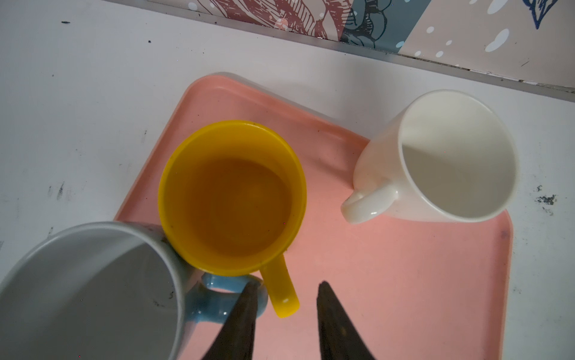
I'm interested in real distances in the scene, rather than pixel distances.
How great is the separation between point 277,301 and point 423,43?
0.349 meters

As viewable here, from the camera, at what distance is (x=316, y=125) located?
22.9cm

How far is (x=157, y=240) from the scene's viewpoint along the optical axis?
10.0 cm

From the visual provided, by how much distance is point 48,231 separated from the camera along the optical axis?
0.188 metres

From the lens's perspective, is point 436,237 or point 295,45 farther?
point 295,45

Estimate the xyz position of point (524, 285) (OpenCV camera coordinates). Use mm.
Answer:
(264, 114, 223)

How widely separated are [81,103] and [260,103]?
18.9cm

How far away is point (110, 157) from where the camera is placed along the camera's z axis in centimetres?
20.7

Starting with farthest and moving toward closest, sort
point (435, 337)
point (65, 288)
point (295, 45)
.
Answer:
point (295, 45) → point (435, 337) → point (65, 288)

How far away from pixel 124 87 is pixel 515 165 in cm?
35.1

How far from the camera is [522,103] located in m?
0.276

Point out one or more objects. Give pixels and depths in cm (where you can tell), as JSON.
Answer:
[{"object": "plain white mug", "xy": [451, 156], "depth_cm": 16.4}, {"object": "salmon tray", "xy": [404, 280], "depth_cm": 20.8}, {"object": "blue handle", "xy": [217, 306], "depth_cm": 11.0}, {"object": "yellow mug", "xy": [230, 199]}]

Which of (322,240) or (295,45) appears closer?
(322,240)

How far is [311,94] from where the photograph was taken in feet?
0.803

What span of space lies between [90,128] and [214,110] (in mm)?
127

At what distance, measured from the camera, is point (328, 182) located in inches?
8.68

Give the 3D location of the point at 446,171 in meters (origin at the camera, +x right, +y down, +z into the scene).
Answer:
(0.135, -0.003, 0.170)

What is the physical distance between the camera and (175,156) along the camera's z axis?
112 mm
